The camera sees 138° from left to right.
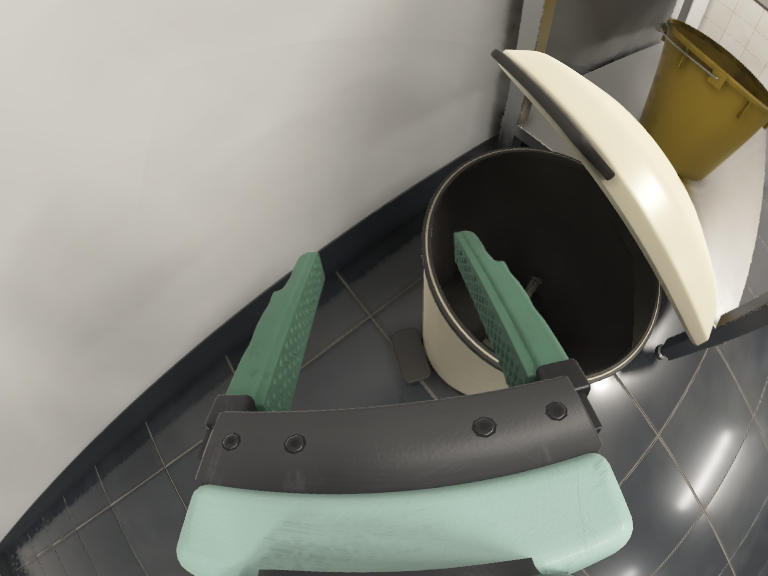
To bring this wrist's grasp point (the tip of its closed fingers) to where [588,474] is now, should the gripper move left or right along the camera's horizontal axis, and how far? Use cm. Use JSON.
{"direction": "right", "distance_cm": 3.3}

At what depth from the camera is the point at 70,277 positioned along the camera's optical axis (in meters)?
0.248

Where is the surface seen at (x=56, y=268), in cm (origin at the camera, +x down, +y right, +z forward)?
(-2.2, -37.4, 22.6)

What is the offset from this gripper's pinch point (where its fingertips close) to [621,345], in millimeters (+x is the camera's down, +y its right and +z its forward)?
(74, 231, 82)

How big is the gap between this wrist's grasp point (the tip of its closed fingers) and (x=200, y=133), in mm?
255

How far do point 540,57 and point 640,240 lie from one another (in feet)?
0.364

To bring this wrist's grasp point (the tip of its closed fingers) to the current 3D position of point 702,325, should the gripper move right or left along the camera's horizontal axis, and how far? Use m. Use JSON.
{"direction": "right", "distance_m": 0.154}

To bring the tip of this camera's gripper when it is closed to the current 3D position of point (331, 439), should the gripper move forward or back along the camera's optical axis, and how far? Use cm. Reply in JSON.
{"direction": "back", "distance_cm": 11.1}

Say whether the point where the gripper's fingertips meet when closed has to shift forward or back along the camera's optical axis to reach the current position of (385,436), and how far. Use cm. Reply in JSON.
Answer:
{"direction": "back", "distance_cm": 11.1}

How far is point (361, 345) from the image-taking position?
595 millimetres

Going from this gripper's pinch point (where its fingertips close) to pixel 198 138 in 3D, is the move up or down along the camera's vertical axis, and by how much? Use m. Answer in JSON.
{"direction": "up", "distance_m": 0.137}

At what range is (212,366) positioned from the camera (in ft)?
2.005

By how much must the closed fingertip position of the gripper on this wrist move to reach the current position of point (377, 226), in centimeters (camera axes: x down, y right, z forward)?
(-10.5, -1.5, 45.7)

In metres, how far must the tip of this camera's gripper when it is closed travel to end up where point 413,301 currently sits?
0.454

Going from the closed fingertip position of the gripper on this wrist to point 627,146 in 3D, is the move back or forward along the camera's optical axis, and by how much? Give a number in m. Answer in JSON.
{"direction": "back", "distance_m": 0.073}

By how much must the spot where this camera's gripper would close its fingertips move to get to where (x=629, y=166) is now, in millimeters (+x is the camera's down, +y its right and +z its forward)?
(-30, 94, -75)

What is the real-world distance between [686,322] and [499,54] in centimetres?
14.8

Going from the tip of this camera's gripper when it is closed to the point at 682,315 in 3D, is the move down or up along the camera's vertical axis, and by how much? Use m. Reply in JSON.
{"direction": "down", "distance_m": 0.030}

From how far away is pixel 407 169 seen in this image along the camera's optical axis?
1.787ft

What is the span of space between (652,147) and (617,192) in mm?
54
